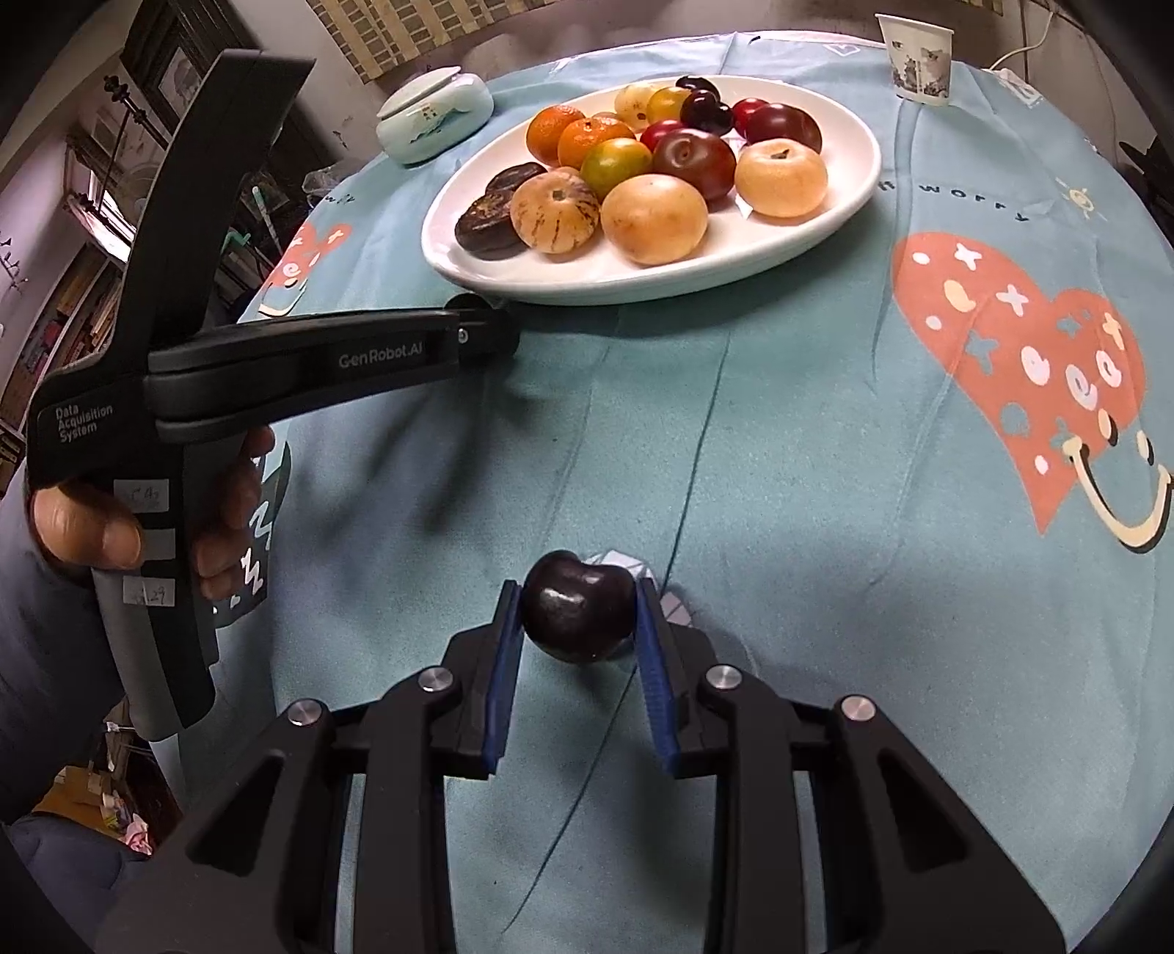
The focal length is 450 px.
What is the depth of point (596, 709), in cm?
12.3
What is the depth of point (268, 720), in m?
0.158
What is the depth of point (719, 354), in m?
0.157
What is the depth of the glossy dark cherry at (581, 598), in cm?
12.0
